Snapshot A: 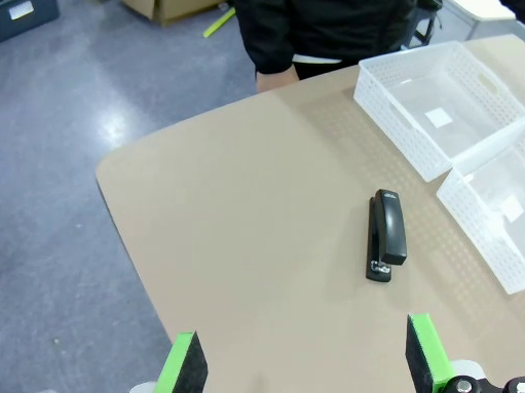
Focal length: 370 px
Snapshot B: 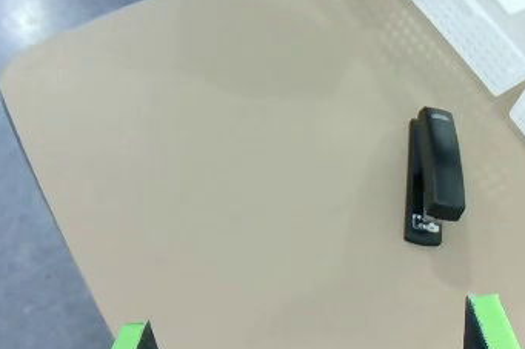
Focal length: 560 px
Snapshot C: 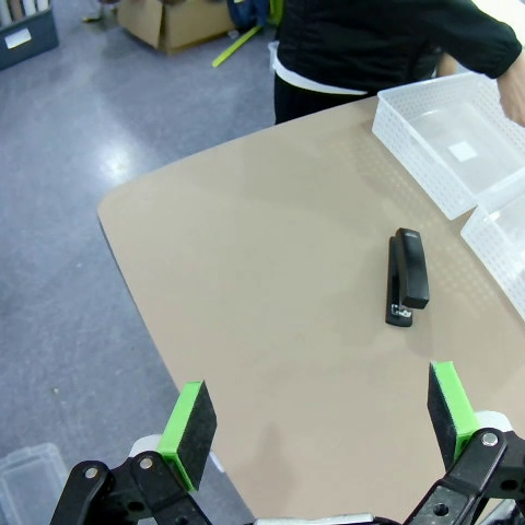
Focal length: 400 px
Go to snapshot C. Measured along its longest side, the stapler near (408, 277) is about 12 centimeters.
